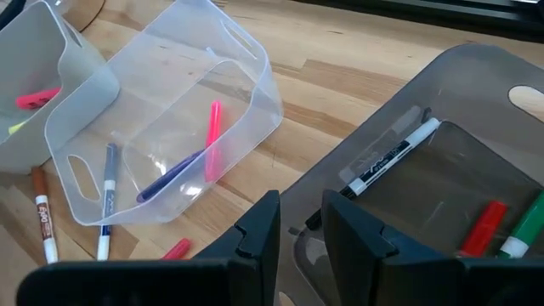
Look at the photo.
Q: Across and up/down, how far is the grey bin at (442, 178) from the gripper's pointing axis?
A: right by 11.9 cm; down by 3.8 cm
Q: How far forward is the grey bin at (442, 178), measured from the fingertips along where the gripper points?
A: 9.8 cm
